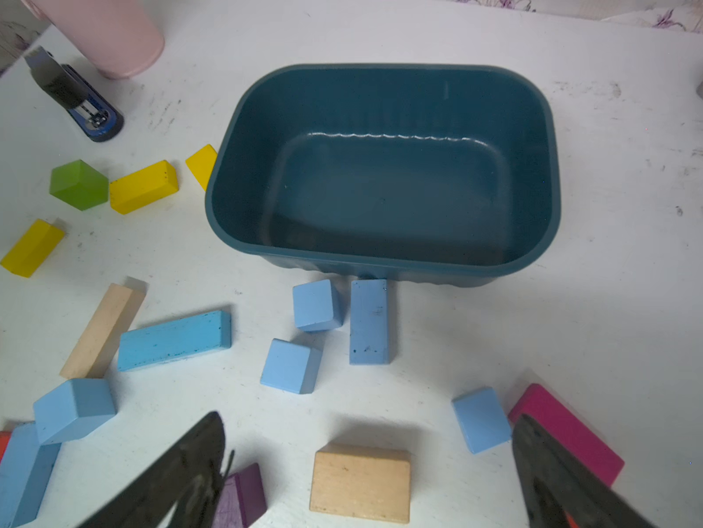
the blue blocks at pixel column 316, row 305 from gripper fingertips	13 centimetres
claw tip to the pink block at pixel column 563, row 425 distance	16 centimetres
